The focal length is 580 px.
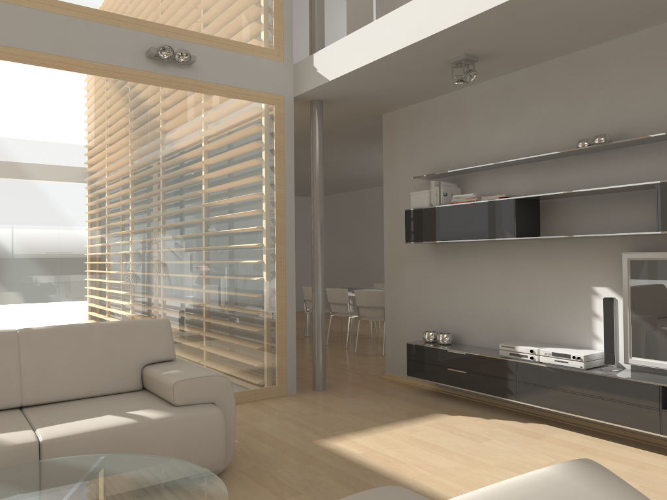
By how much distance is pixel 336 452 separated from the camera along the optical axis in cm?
364

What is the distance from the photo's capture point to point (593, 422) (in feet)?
13.4

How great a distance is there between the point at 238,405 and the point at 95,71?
112 inches

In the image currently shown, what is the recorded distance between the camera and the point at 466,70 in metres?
4.23

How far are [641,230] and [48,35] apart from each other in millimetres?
4300

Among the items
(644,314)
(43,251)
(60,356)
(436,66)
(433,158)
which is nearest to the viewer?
(60,356)

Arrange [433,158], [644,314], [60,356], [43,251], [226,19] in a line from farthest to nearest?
[433,158], [226,19], [43,251], [644,314], [60,356]

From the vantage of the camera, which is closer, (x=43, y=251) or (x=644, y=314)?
(x=644, y=314)

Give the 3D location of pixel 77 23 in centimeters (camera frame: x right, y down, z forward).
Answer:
(-187, -166, 422)

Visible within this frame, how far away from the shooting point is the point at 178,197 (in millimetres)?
4638

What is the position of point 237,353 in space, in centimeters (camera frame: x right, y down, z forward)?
(-82, 88, 491)

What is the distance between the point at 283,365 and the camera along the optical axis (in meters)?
5.16

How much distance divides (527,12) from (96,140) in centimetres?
310

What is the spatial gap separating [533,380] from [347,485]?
1.72 meters

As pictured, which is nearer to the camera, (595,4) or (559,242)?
(595,4)

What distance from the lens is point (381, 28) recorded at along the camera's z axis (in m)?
4.26

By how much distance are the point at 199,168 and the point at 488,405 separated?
3.06 metres

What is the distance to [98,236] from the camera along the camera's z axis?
428cm

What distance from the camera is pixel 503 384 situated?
14.2 ft

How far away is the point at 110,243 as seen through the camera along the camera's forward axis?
4325 millimetres

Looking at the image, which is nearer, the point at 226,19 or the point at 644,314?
the point at 644,314

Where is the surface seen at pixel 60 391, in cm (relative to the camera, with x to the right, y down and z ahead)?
(-154, 80, 325)

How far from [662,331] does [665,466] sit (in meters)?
0.80
